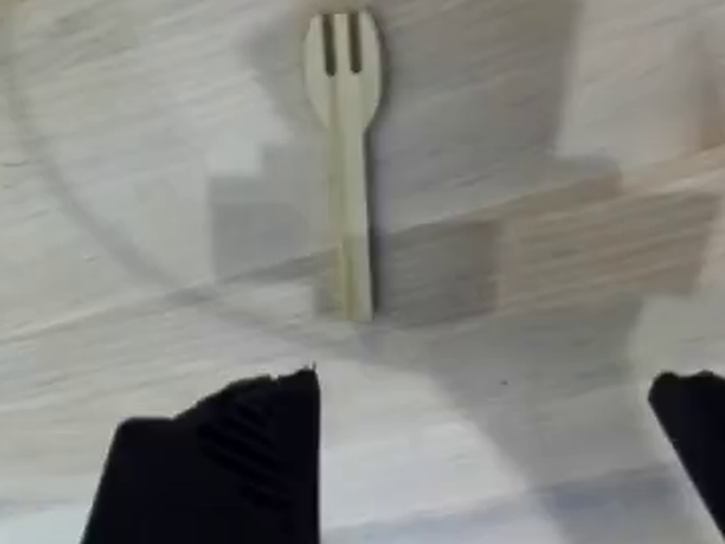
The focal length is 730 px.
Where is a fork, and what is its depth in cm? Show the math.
Location: (345, 158)
Endpoints: (343, 11), (343, 315)
Size in pixels = 315 - 11 = 304 px
Real size ≈ 11.3 cm
Distance from the camera = focal length * real size / size in pixels = 730 * 11.3 / 304 = 27.1 cm
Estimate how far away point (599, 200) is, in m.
0.270
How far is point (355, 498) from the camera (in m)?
0.344
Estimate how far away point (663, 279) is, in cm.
28.3
